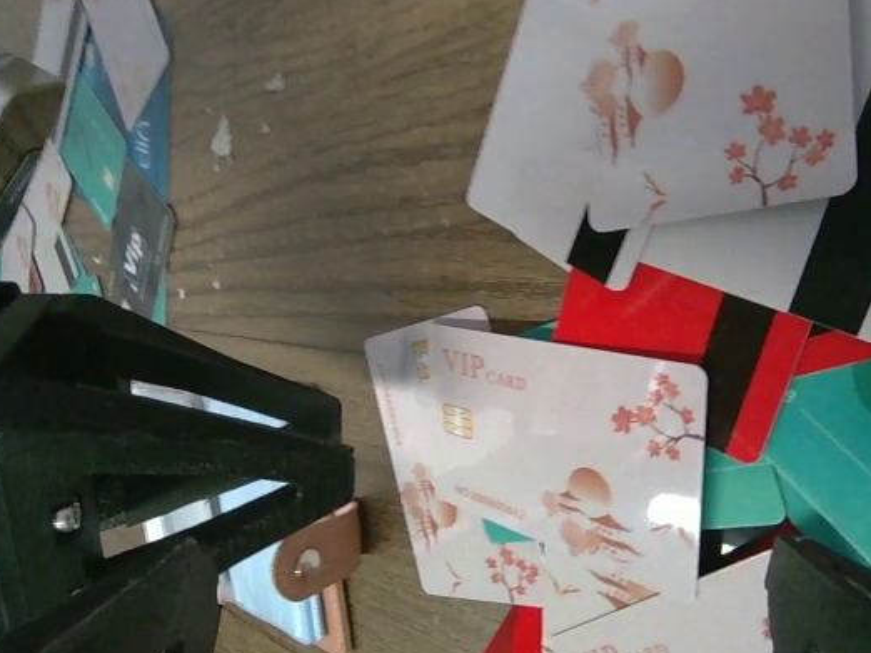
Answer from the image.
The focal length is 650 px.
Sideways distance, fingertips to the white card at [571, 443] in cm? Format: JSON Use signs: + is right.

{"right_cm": 2}

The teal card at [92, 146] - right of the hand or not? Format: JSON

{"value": false}

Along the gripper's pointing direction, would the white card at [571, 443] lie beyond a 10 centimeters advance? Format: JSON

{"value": false}

